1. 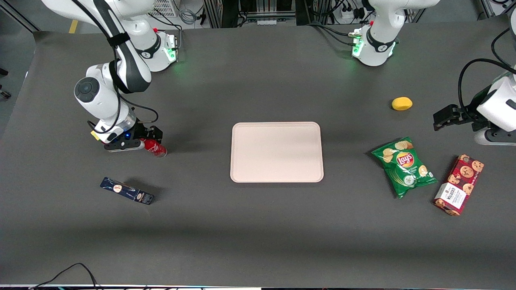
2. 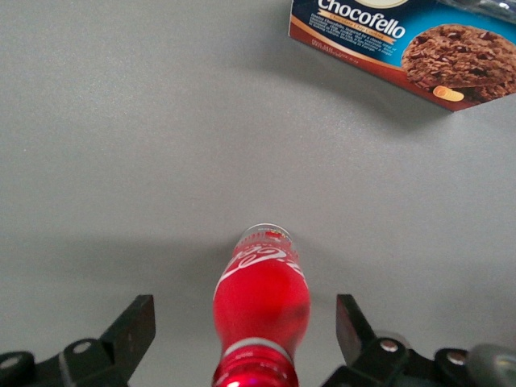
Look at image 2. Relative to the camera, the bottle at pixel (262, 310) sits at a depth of 13.6 centimeters.
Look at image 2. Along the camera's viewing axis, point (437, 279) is 27.5 centimeters out.
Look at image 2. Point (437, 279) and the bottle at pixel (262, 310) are 21.1 centimeters apart.
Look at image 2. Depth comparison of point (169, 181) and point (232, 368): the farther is point (169, 181).
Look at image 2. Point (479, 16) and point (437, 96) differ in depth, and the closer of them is point (479, 16).
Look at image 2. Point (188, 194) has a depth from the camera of 27.4 centimeters.
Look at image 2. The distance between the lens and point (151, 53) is 26.6 centimeters.
